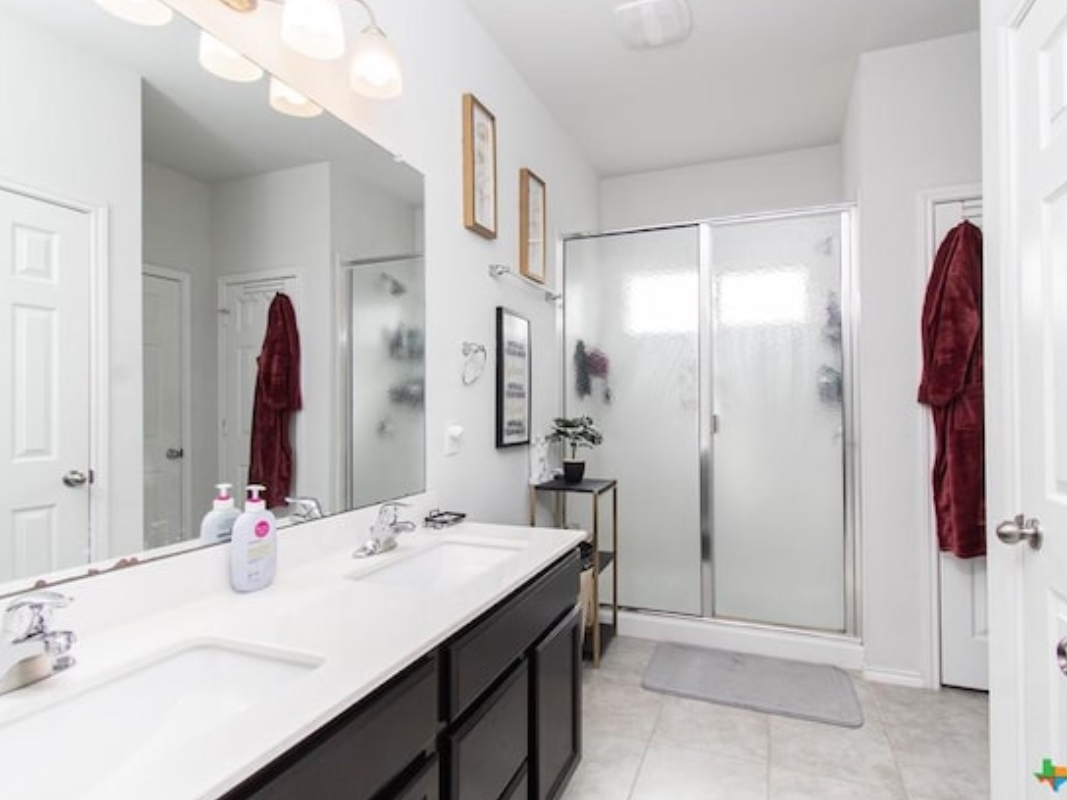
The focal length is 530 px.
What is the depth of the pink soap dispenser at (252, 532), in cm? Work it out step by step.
Edges: (252, 484), (252, 591)
Actual size ≈ 22.5 cm
Size in the image = 591 − 484 = 107 px
Depth = focal length × actual size ÷ size in the image = 530 × 22.5 ÷ 107 = 111.4 cm
